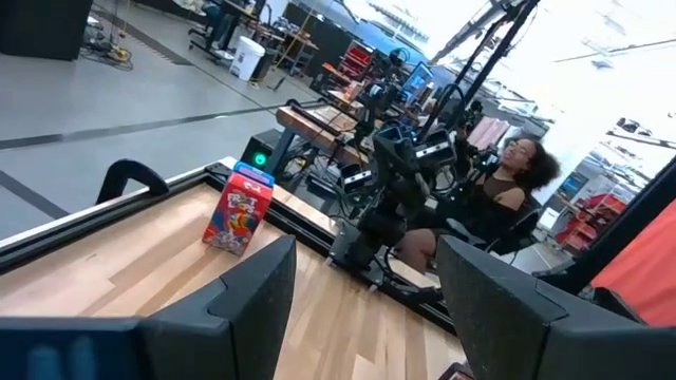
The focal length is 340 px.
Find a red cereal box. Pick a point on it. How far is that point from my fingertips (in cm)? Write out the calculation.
Where the fingertips would meet: pixel (371, 252), depth: about 11.0 cm
Red cereal box: pixel (245, 201), depth: about 54.0 cm
Ahead = object depth - fingertip depth = 54.0 - 11.0 = 43.0 cm
Right of the fingertips: about -15.9 cm
Down from the fingertips: about -0.6 cm
Straight-line distance = sqrt(ahead^2 + right^2 + down^2) = sqrt(43.0^2 + (-15.9)^2 + (-0.6)^2) = 45.8 cm
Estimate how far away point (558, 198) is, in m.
4.820
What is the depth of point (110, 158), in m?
2.164
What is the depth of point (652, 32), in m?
3.495
